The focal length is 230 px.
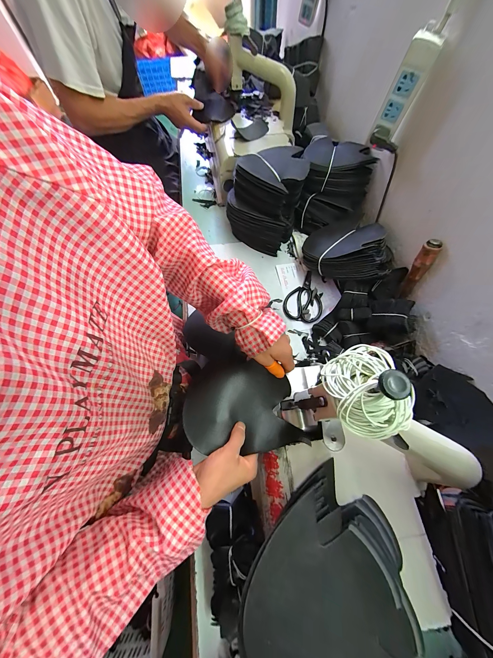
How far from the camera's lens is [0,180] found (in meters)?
0.161

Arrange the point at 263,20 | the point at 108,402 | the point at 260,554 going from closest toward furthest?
the point at 108,402 < the point at 260,554 < the point at 263,20

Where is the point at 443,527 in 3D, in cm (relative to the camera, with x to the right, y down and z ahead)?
(27.6, 27.7, 31.8)

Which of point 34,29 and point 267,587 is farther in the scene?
point 34,29

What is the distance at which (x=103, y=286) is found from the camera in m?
0.251

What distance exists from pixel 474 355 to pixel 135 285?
568mm

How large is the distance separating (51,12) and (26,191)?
61.0 centimetres

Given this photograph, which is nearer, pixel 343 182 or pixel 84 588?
pixel 84 588

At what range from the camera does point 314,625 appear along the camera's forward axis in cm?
25.0

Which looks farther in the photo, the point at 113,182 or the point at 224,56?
the point at 224,56

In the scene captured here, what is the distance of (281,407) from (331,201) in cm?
55.8

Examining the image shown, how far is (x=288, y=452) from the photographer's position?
0.353 metres

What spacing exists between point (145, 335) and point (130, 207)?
0.160 metres

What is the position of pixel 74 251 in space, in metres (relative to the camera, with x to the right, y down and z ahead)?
(-0.164, -0.073, 0.217)

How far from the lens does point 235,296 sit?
30.6 cm

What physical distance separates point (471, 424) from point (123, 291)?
23.10 inches

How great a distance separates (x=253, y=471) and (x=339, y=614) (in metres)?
0.165

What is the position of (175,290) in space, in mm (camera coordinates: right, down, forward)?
(-115, -63, 367)

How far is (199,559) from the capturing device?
1.347 feet

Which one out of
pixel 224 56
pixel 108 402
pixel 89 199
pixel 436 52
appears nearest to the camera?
pixel 89 199

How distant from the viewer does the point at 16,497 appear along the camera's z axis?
0.536 feet

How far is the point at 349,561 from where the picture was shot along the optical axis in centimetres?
26.9

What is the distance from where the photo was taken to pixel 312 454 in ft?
1.147
